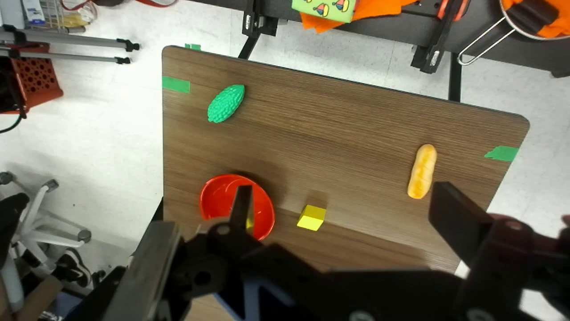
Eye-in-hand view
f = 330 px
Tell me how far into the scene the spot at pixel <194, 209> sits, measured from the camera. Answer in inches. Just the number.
29.3

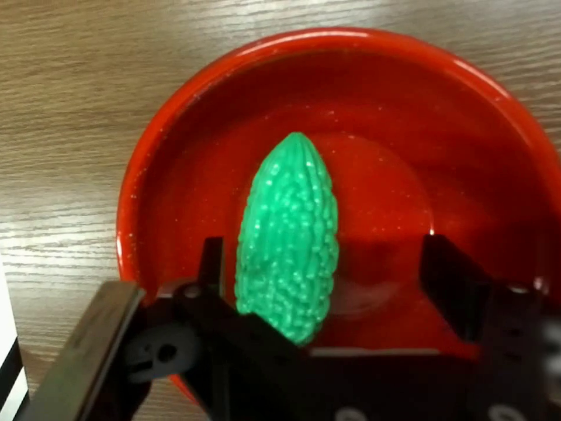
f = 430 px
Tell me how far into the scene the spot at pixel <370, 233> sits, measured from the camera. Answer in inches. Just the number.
8.0

